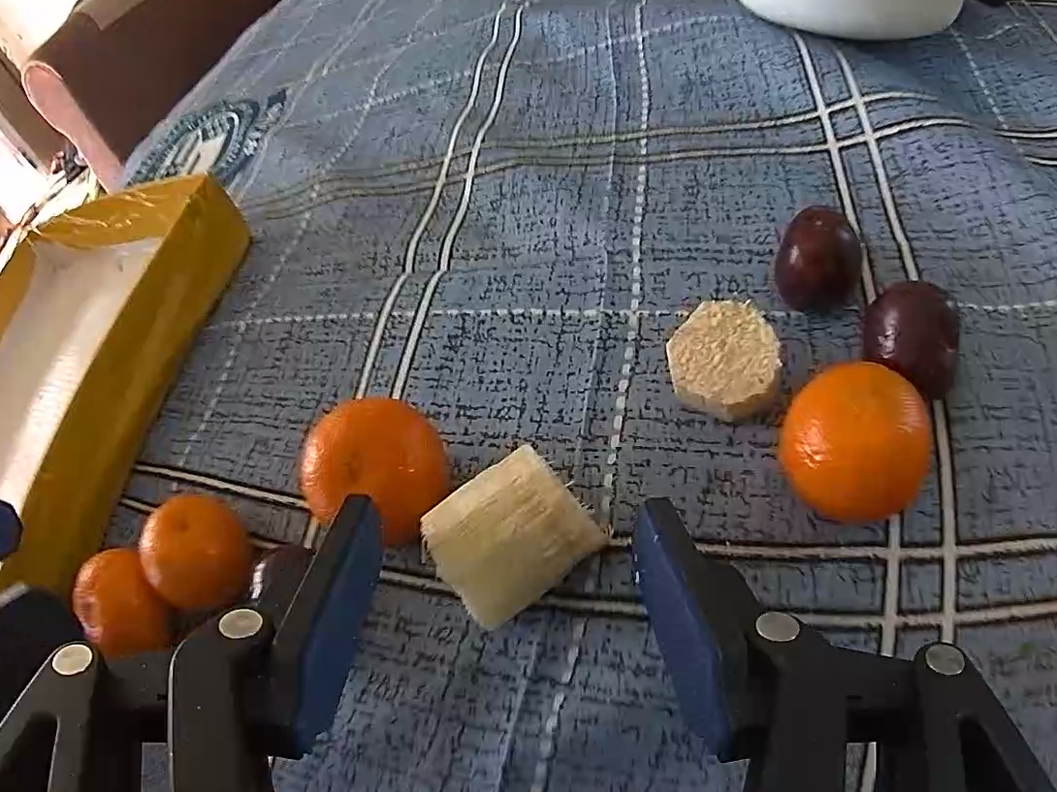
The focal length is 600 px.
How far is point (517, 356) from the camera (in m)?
0.176
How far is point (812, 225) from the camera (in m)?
0.139
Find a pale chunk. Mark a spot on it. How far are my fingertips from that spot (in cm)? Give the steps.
Where the fingertips would meet: at (509, 518), depth ~ 12.9 cm
Pale chunk: at (510, 531), depth ~ 11.8 cm
Ahead = object depth - fingertip depth = 11.8 - 12.9 = -1.1 cm
Right of the fingertips ~ 0.0 cm
Down from the fingertips ~ 0.0 cm
Distance = sqrt(ahead**2 + right**2 + down**2) = sqrt((-1.1)**2 + 0.0**2 + 0.0**2) = 1.1 cm
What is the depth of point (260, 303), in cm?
23.4
